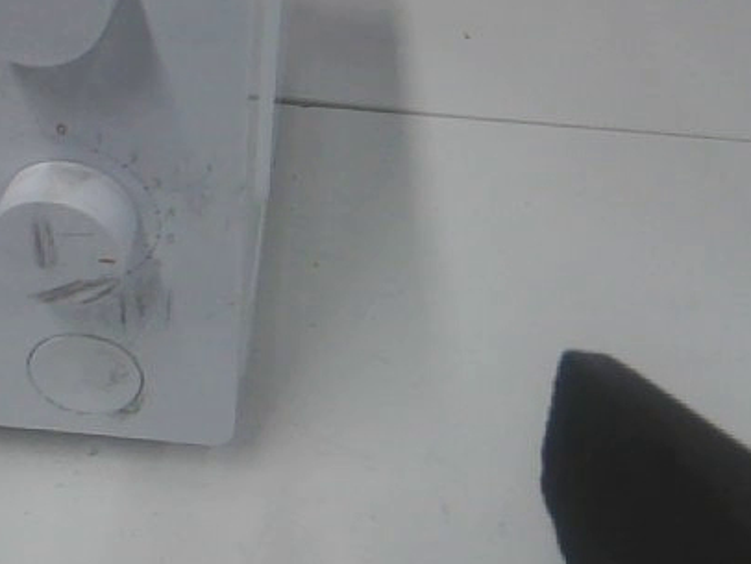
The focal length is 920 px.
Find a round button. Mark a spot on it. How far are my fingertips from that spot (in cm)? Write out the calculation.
Where the fingertips would meet: at (262, 420), depth ≈ 12.0 cm
Round button: at (86, 374), depth ≈ 28.5 cm
Ahead = object depth - fingertip depth = 28.5 - 12.0 = 16.5 cm
Right of the fingertips ≈ -5.4 cm
Down from the fingertips ≈ 2.9 cm
Straight-line distance = √(ahead² + right² + down²) = √(16.5² + (-5.4)² + 2.9²) = 17.6 cm
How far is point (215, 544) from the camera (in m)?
0.292
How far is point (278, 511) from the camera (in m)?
0.303
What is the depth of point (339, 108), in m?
0.512
